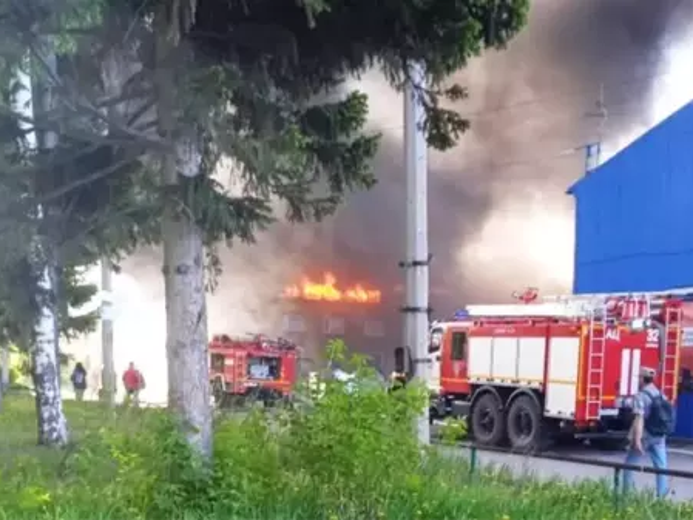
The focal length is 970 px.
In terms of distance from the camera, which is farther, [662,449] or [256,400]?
[662,449]

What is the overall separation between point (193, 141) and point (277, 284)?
1018 inches

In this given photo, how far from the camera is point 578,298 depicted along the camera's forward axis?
15059 mm

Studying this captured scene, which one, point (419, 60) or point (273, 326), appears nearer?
point (419, 60)

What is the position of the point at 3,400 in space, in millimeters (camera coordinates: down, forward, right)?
(3292, 22903, -8028)

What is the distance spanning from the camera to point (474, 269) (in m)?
31.3

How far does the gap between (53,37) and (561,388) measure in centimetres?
1005

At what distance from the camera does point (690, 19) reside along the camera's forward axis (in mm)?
27791

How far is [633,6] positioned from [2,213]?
27.1 metres

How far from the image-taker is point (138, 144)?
6.13 m

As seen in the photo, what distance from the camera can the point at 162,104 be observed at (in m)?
6.14

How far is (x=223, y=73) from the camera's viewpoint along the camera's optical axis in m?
5.61

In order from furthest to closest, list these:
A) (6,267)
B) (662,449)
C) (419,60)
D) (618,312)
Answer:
(618,312) → (662,449) → (6,267) → (419,60)

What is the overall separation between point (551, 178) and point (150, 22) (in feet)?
85.4

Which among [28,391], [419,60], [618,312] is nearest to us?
[419,60]

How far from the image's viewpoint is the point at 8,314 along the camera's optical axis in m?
9.78

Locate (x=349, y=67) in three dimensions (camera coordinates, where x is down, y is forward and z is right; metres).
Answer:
(-1.31, 6.57, 0.02)

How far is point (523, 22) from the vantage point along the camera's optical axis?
618 centimetres

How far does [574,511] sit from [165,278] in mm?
3060

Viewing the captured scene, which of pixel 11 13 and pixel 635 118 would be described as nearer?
pixel 11 13

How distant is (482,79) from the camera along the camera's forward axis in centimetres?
3087

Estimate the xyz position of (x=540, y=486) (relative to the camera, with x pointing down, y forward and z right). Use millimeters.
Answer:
(1812, 7733, 1553)

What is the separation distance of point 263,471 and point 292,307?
86.8 feet
